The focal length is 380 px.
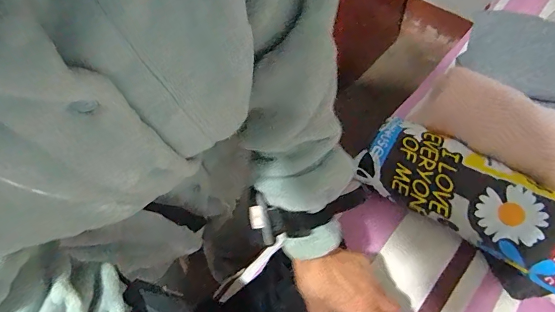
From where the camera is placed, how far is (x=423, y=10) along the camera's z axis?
1465 mm

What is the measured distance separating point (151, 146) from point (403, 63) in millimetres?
1607

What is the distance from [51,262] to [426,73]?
1.59 meters

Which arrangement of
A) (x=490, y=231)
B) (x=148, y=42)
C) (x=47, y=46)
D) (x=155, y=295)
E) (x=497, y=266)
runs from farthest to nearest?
(x=497, y=266) → (x=490, y=231) → (x=155, y=295) → (x=148, y=42) → (x=47, y=46)

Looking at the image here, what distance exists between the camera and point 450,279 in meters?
0.55

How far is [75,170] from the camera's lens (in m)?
0.23

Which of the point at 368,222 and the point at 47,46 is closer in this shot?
the point at 47,46

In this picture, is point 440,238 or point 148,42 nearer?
point 148,42

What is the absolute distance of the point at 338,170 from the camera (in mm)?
408

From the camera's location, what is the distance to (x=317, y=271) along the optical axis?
43.1 cm

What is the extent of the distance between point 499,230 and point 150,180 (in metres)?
0.44

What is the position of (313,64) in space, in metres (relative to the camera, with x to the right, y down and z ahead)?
(0.028, -0.072, 0.291)

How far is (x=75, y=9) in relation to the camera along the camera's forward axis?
0.551 ft

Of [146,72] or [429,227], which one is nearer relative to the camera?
[146,72]

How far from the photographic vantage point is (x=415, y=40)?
1.57 metres

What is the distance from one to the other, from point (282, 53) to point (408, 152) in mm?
331

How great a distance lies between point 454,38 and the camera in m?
1.44

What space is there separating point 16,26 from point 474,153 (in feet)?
1.84

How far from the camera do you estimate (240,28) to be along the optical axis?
0.22 meters

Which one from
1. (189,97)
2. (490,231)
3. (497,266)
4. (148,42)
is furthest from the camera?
(497,266)

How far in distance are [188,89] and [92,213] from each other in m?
0.14

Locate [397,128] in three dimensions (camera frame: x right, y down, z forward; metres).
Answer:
(0.184, -0.043, 0.582)

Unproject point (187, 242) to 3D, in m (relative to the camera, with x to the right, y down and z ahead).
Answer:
(-0.124, 0.118, 0.549)
